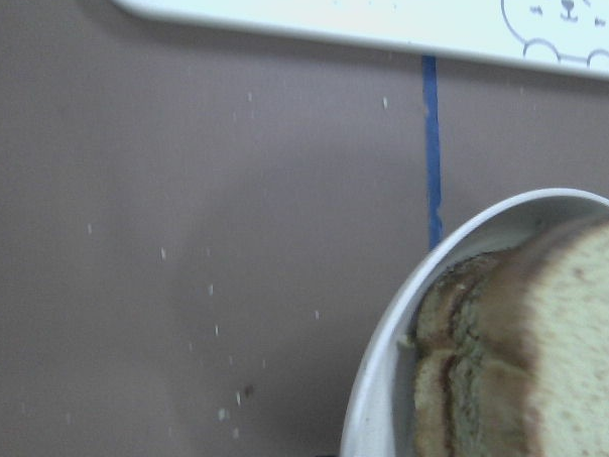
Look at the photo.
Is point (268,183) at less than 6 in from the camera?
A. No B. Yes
A.

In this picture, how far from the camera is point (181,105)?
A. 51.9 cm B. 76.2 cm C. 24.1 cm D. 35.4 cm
C.

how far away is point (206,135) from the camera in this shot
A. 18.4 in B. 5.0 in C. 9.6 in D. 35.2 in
C.

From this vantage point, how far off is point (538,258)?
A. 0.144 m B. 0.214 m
A.

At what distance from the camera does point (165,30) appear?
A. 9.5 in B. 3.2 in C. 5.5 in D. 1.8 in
A.

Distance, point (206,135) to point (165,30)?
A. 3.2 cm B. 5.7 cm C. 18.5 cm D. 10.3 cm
B.

